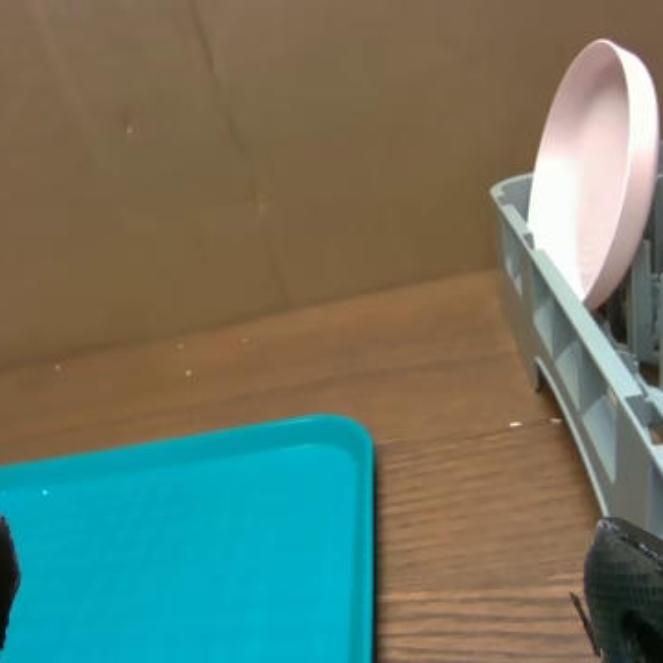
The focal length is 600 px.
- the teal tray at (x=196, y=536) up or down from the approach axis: Down.
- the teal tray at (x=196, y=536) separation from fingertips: 12.0 inches.
